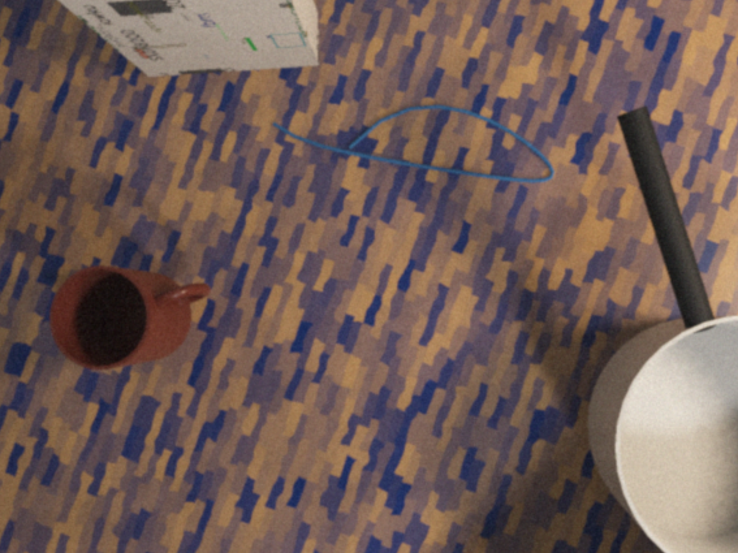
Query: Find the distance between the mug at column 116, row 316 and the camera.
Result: The depth is 0.733 meters.
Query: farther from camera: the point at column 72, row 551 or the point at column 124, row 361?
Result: I'd go with the point at column 72, row 551.
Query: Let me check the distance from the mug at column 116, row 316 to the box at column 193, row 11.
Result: I'd say 0.298 meters.
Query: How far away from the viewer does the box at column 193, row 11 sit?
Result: Its depth is about 0.589 meters.
